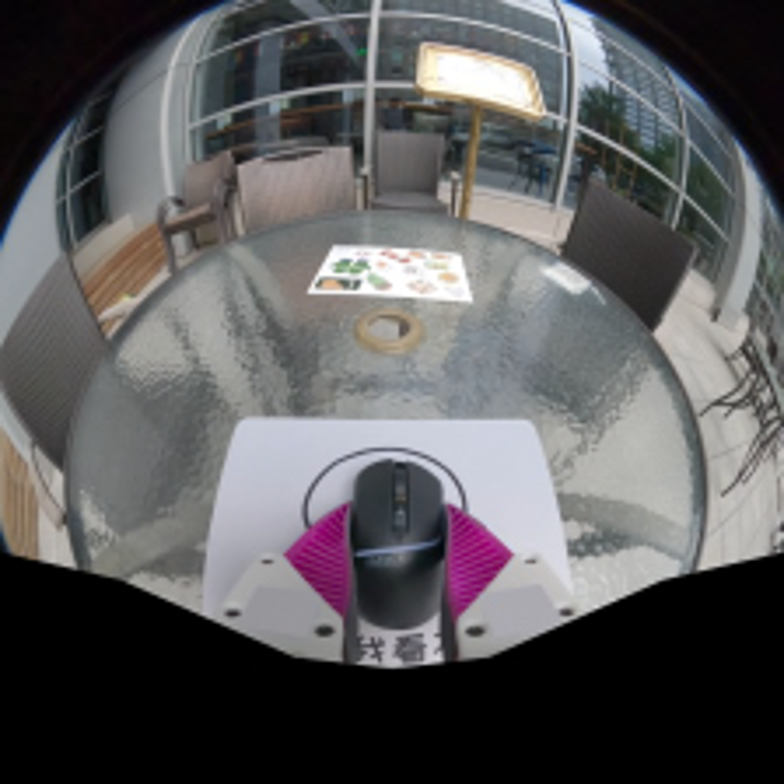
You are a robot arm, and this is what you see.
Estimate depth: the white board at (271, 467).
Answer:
22.7 centimetres
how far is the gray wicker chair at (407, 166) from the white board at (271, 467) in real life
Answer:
244.1 centimetres
